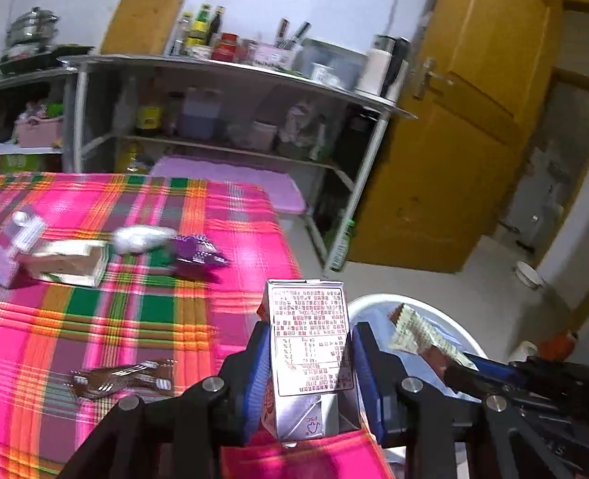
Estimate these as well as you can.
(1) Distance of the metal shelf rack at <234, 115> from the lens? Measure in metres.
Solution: 1.143 metres
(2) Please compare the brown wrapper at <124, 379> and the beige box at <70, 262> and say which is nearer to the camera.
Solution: the brown wrapper
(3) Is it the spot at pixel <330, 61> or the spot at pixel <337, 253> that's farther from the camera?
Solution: the spot at pixel <337, 253>
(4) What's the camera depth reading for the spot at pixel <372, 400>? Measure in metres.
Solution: 0.075 metres
